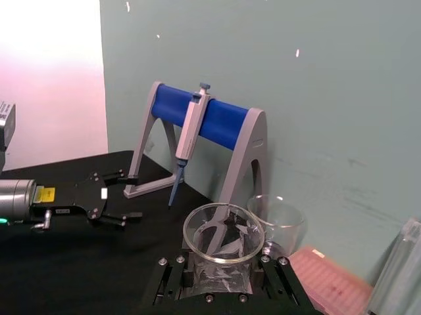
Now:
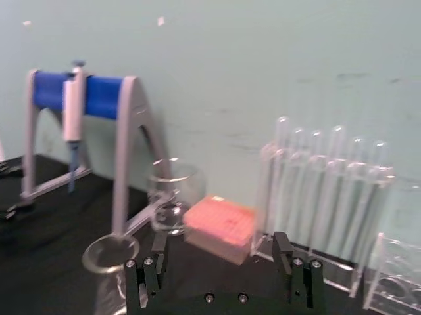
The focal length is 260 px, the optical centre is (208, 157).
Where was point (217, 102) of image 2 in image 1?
[344, 150]
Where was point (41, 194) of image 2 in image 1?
[139, 195]
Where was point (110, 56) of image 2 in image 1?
[230, 79]
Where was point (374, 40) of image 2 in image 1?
out of view
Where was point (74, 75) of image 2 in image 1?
[199, 97]
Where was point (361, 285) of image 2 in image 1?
out of view
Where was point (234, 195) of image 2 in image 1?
[338, 254]
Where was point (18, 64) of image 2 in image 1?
[141, 71]
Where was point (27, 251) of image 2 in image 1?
[124, 254]
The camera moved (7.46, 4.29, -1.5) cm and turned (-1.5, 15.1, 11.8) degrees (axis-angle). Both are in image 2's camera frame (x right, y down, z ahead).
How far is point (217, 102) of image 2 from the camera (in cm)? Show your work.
Same point in image 1: (344, 150)
Lens distortion: small
Corrected for the turn = (344, 150) rotated by (1.5, -15.1, -11.8) degrees = (262, 126)
Shift in x = 262 - 217 = 45 px
Pixels from centre = 262 - 208 = 54 px
Depth = (focal length · move right - pixels from centre · move ahead) / shift = (260 · 7.46 - 54 · (-1.5)) / 45 = (1939.6 - (-81)) / 45 = 2020.6 / 45 = 44.9 cm
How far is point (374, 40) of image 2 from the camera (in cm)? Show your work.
Same point in image 1: out of view, so can't triangulate
Depth ≈ 30.6 cm
